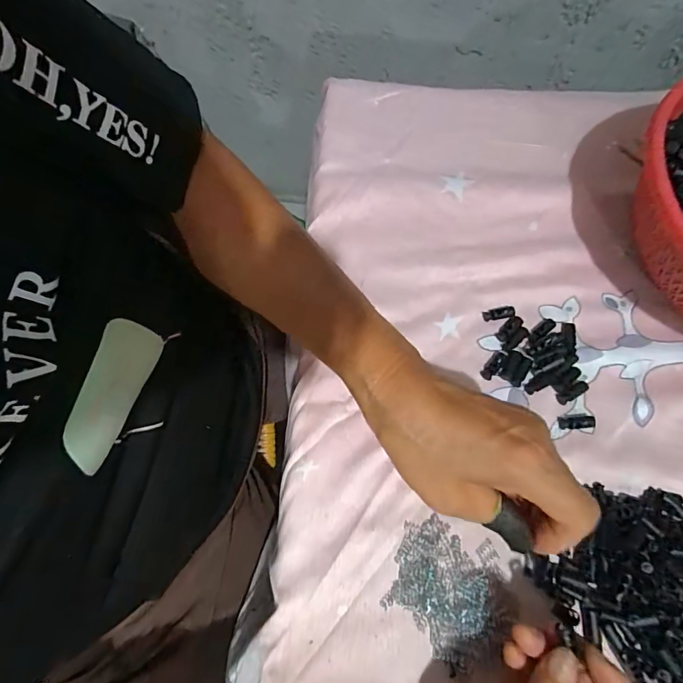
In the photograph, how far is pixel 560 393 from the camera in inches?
13.14

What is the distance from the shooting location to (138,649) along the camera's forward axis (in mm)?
353

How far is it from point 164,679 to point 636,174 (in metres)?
0.611

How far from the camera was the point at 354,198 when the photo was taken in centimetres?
39.1

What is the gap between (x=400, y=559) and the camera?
0.952 ft

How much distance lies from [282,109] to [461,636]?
81.6cm

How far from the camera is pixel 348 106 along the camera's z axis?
17.32 inches

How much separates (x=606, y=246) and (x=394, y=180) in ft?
0.649

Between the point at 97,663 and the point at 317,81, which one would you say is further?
the point at 317,81

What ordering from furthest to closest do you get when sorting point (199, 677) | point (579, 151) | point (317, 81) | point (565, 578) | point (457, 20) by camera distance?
1. point (317, 81)
2. point (457, 20)
3. point (579, 151)
4. point (199, 677)
5. point (565, 578)

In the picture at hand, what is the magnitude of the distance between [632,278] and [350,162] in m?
0.274

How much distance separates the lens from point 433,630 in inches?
10.82

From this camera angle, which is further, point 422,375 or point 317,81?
point 317,81

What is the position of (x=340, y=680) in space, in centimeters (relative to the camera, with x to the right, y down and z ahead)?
(-0.1, 20.8, 26.6)

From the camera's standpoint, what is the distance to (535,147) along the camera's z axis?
42.1cm

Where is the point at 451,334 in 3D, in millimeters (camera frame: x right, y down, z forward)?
(89, -6, 352)

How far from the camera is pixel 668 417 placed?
0.331m

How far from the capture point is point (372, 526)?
0.296m

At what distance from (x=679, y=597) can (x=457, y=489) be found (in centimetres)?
18.1

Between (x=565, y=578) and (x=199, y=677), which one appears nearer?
(x=565, y=578)

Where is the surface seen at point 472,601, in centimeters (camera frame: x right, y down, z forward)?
(8.5, 16.8, 28.1)

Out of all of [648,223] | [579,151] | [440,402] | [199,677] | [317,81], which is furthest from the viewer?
[317,81]

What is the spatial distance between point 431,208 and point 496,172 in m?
0.077
